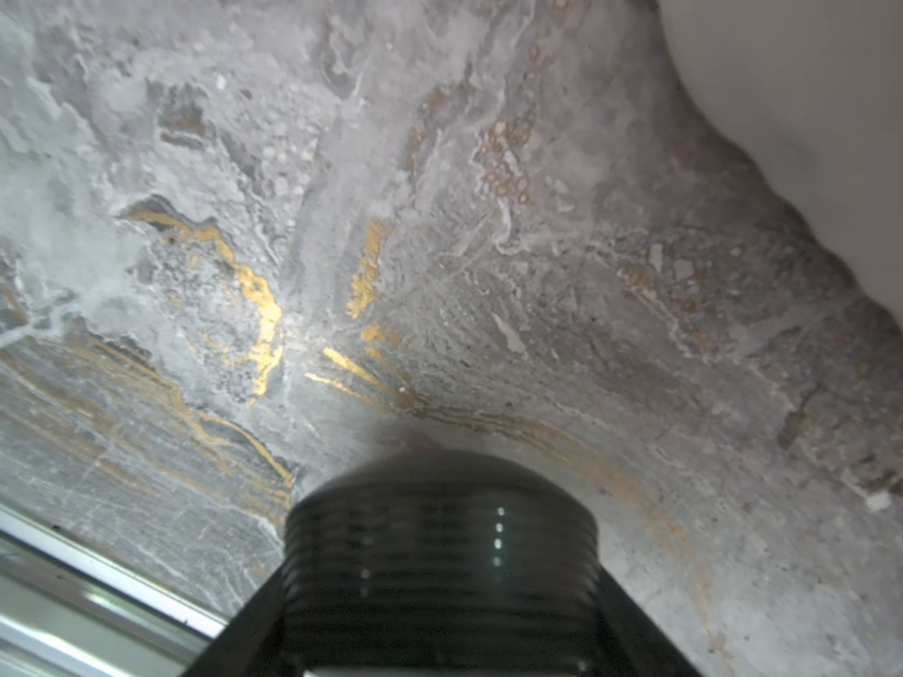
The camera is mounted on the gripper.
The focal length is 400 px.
Question: How far are the fingers' ends from the storage box located at [880, 154]? (in centimetres) Number only.
Answer: 13.1

